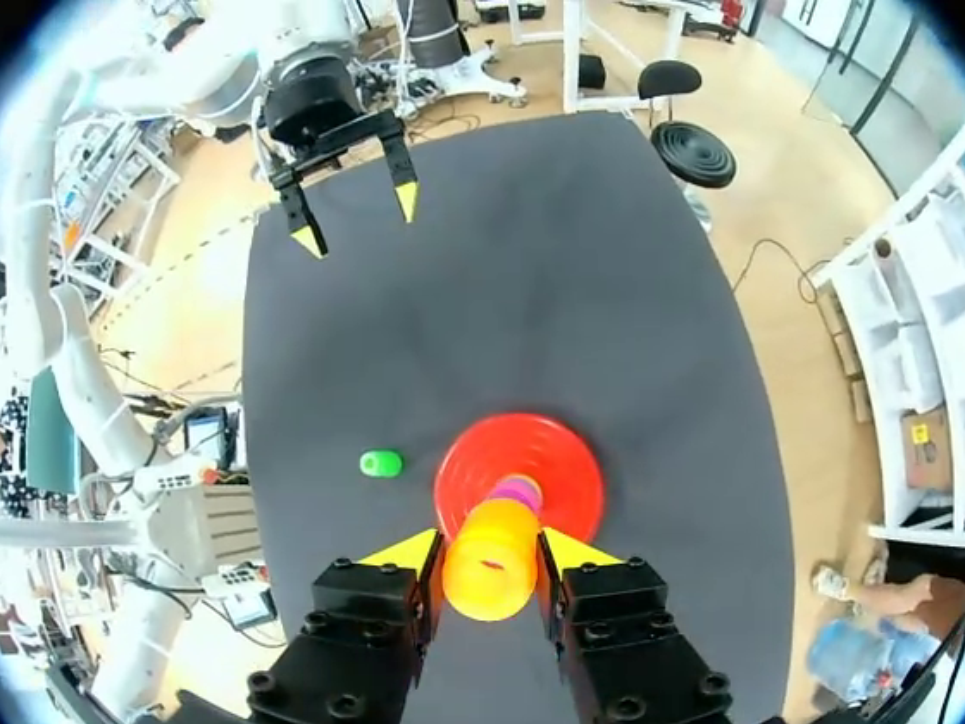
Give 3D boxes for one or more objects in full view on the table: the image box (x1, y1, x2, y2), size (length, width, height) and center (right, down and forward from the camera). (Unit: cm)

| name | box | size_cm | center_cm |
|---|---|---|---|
| green plastic cup | [360, 450, 403, 477] | [3.0, 2.7, 5.3] | [-10.3, 10.4, 36.4] |

